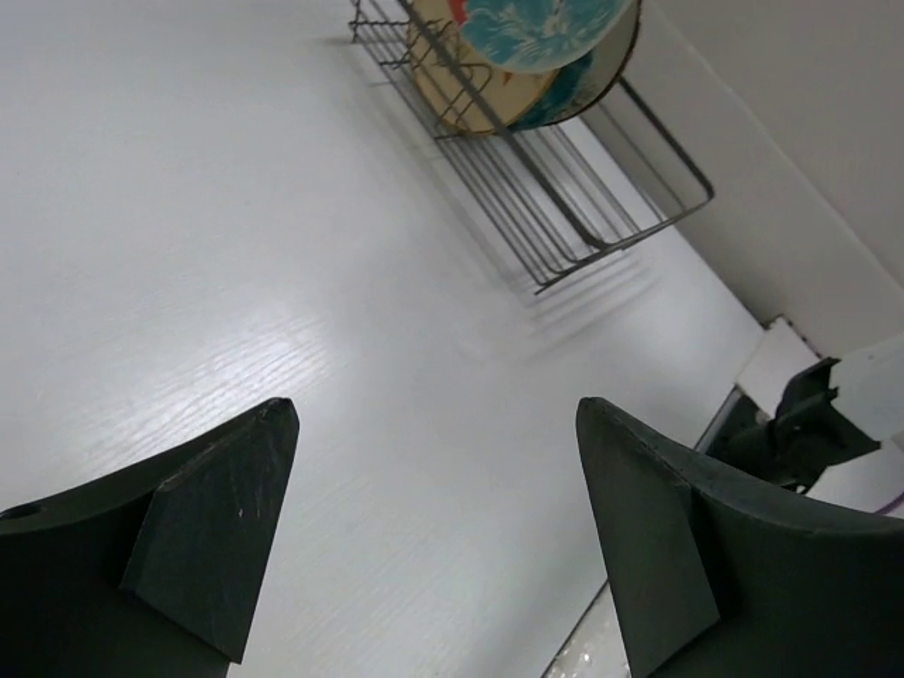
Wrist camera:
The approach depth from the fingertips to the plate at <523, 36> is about forty-three centimetres.
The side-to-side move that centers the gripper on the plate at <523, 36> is seven centimetres to the right.
